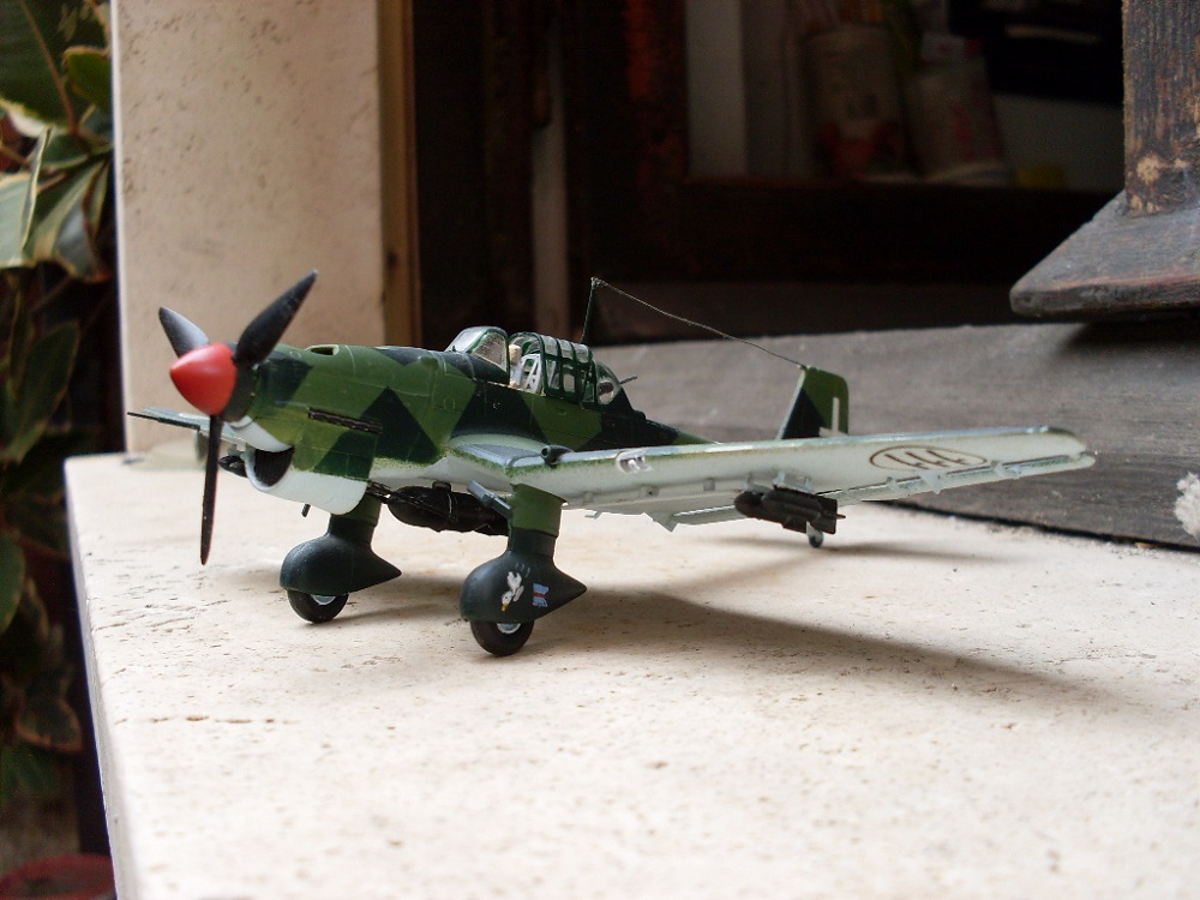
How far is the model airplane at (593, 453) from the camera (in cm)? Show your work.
Opposite edges: (159, 309), (1051, 472)
Actual size ≈ 15.0 cm
Size in the image = √((1051 - 159)² + (472 - 309)²) = 907 px
Focal length ≈ 1320 px
Depth = focal length · actual size / size in the image = 1320 · 15.0 / 907 = 21.8 cm
